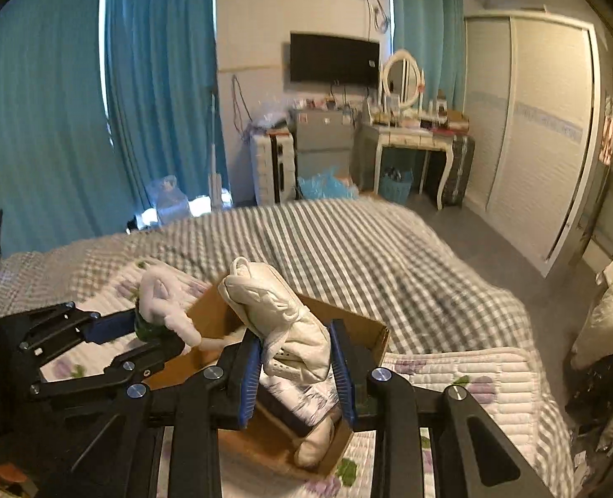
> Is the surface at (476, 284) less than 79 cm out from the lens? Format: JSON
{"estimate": true}
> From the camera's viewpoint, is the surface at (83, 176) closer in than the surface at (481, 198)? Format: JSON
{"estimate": true}
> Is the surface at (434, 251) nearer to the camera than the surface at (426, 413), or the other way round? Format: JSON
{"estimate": "surface at (426, 413)"}
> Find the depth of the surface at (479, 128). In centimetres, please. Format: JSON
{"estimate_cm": 182.6}
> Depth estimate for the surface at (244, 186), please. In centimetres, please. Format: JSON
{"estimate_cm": 213.7}
